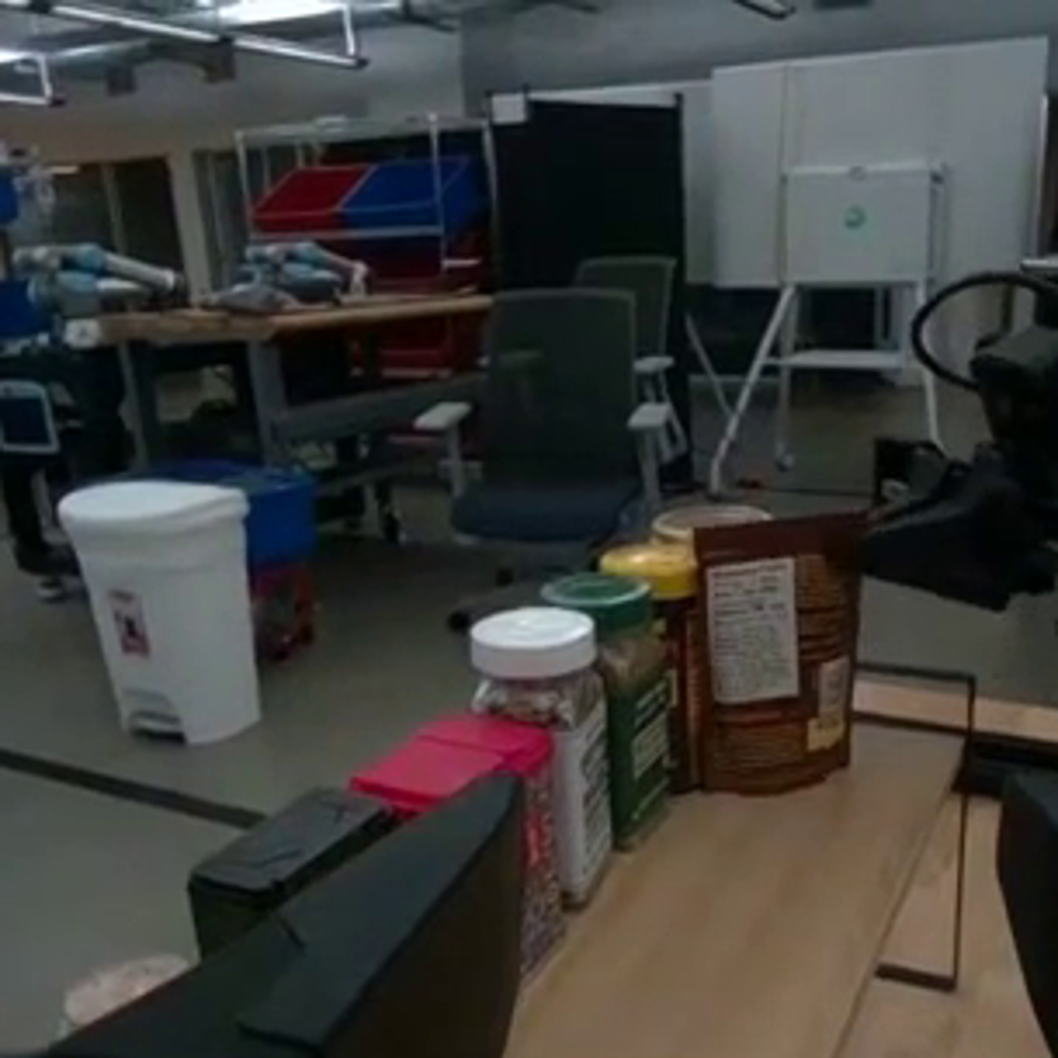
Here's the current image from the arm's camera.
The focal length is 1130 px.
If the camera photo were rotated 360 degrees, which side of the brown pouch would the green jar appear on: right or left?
Left

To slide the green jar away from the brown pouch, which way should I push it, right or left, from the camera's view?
Left

